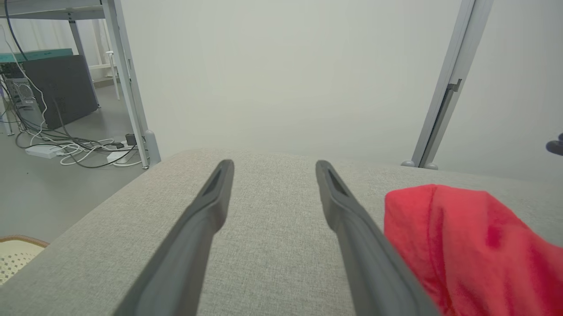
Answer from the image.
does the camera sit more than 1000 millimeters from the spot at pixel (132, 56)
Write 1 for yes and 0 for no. 0
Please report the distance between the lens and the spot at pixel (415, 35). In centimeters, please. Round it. About 56 centimeters from the camera.
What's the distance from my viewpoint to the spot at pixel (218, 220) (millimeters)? The spot at pixel (218, 220) sits about 81 millimeters away.
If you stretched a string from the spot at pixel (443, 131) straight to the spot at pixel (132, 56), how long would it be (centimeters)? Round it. Estimated: 108 centimeters.
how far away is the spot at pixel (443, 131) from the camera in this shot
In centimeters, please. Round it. That's 64 centimeters.
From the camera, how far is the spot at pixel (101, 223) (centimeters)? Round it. Approximately 28 centimeters.
